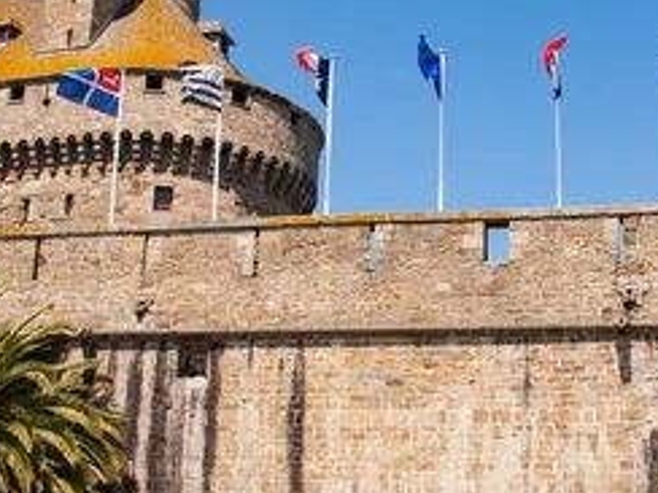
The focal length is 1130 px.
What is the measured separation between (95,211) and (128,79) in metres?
4.03

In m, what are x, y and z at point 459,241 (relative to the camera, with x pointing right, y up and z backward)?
(2.24, 0.09, -19.23)

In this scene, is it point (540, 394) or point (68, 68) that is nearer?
point (540, 394)

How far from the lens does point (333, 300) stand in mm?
19536

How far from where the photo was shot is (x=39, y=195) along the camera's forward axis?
3393cm

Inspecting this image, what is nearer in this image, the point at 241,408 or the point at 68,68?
the point at 241,408

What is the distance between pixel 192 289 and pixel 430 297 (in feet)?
14.2

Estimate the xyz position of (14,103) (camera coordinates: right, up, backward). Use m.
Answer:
(-9.28, 4.23, -34.75)

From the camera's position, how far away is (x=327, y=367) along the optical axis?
63.1 feet

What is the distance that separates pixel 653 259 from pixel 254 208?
18.0 metres

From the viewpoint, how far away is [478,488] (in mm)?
17805

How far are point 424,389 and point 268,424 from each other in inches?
108

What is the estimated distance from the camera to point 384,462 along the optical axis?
1842 cm

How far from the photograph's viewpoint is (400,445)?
1843cm

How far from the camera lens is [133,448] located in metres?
19.7

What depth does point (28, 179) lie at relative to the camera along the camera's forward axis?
3423 cm

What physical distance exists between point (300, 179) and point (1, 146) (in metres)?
8.88

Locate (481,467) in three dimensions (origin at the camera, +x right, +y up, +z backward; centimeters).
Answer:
(244, -354, -1789)

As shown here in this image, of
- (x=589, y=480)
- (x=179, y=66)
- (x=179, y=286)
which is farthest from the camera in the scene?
(x=179, y=66)

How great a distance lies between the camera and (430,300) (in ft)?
62.4

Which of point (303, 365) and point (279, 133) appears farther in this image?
point (279, 133)

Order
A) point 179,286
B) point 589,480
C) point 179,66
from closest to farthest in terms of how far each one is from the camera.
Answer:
point 589,480, point 179,286, point 179,66

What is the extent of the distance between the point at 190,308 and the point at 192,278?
0.56m
